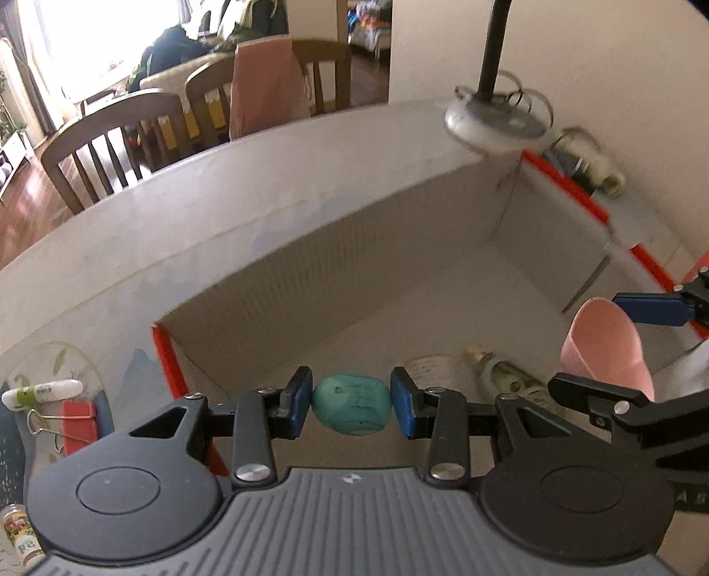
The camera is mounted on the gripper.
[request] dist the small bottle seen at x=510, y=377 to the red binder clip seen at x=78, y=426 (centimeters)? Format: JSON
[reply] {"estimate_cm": 33.5}
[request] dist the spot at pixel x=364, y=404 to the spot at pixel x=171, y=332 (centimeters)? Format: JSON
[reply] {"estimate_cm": 9.7}
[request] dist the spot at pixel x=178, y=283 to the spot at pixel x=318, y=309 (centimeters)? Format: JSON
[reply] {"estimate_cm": 15.8}
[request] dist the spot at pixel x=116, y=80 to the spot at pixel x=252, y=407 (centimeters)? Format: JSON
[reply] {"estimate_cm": 327.0}
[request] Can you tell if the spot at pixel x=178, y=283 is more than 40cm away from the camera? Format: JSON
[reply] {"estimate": false}
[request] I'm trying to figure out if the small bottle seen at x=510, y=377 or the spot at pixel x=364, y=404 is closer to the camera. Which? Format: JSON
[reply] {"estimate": "spot at pixel x=364, y=404"}
